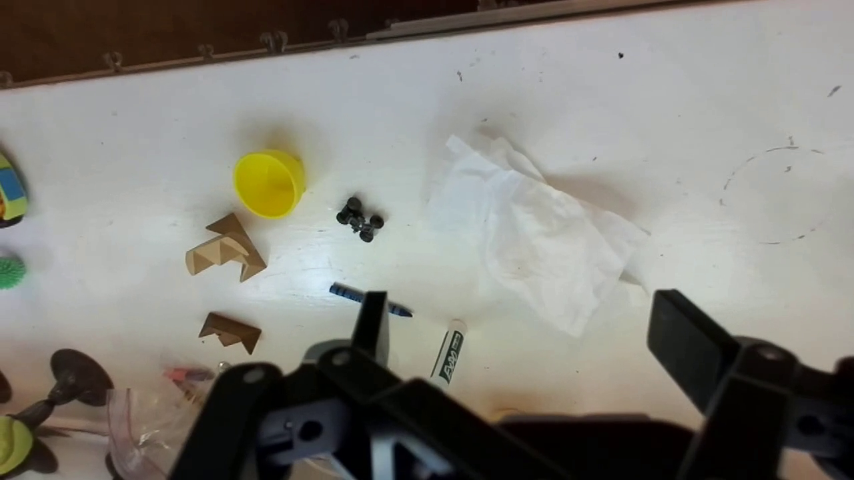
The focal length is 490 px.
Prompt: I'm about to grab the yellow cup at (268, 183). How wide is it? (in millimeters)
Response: 62 millimeters

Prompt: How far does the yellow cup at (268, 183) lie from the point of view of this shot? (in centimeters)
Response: 42.9 centimeters

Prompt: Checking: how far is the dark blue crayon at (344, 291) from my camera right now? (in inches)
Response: 19.5 inches

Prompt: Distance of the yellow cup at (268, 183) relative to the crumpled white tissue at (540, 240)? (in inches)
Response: 9.5 inches

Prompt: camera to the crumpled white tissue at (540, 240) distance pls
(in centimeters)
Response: 42.1 centimeters

